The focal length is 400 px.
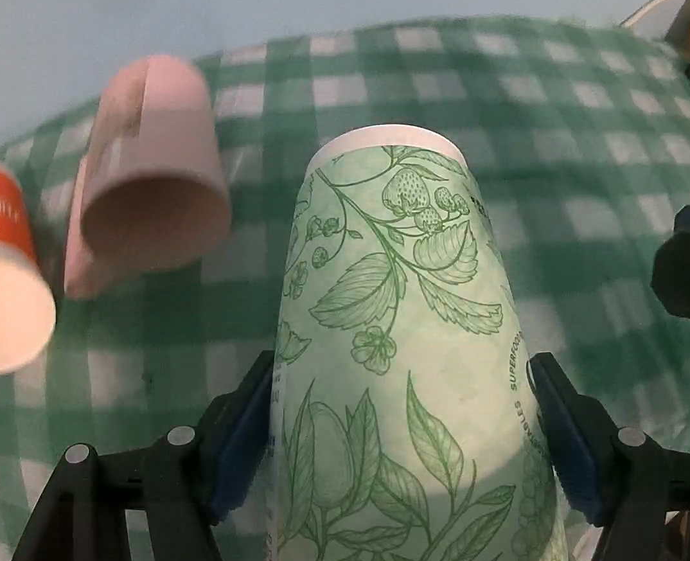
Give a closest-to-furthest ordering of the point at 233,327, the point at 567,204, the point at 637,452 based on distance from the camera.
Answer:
the point at 637,452 → the point at 233,327 → the point at 567,204

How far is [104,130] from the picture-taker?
0.502ft

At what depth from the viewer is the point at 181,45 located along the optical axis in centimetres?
24.9

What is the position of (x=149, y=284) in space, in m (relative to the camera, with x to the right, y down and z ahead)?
(-0.106, 0.004, 0.194)

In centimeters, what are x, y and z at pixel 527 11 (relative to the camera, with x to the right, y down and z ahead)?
(16.3, -25.3, 27.9)

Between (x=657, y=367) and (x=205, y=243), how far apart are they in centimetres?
25.9

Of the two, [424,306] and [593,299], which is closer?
[424,306]

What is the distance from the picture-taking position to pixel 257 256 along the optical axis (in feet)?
0.66

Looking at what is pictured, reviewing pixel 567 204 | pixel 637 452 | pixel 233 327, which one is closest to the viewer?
pixel 637 452

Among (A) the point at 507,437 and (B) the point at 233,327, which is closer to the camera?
(A) the point at 507,437

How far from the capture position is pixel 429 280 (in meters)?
0.08

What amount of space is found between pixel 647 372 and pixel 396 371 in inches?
7.38

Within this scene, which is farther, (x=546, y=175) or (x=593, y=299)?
(x=546, y=175)

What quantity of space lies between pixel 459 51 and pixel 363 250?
26.2 cm

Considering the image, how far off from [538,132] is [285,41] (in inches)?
8.09

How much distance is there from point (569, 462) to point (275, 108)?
0.815 feet

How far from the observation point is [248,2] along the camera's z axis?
23.1cm

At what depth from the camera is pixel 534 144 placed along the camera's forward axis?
0.23m

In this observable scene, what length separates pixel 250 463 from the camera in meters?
0.09

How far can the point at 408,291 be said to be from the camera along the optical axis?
0.08 m

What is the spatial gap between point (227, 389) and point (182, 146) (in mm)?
110

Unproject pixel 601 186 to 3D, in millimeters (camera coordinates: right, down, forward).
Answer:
(169, -61, 216)

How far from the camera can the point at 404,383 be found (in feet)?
0.23
